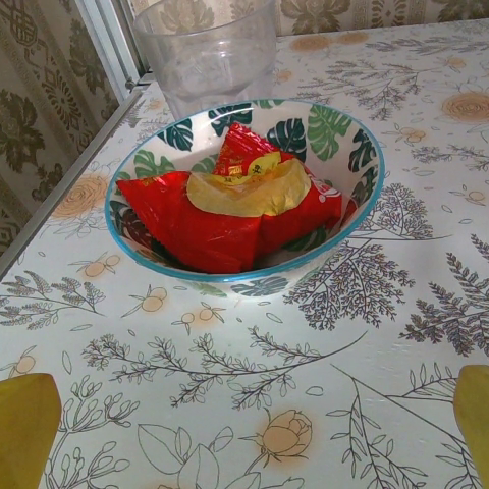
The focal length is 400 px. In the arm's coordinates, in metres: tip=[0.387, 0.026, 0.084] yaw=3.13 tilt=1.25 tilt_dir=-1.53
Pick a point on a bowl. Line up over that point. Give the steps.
Bowl: at (338, 148)
Where the gripper would land: (283, 475)
Offset right in the image ≈ 0.040 m
Offset up in the image ≈ 0.127 m
Image right, in the arm's axes = (cos(yaw), sin(yaw)) = (cos(3.13), sin(3.13)) = (-1.000, 0.012)
Image up, in the arm's axes = (-sin(yaw), cos(yaw)) = (-0.012, -1.000)
Move = offset right · image right + offset up · image up = 0.040 · (-1.000, 0.012) + 0.127 · (-0.012, -1.000) = (-0.042, -0.127) m
New position = tip + move = (0.387, 0.026) + (-0.042, -0.127) = (0.345, -0.101) m
Distance to move = √((-0.042)² + (-0.127)²) = 0.134 m
Lined up to begin with (within 0.02 m)? 0.134 ≥ 0.02, so no
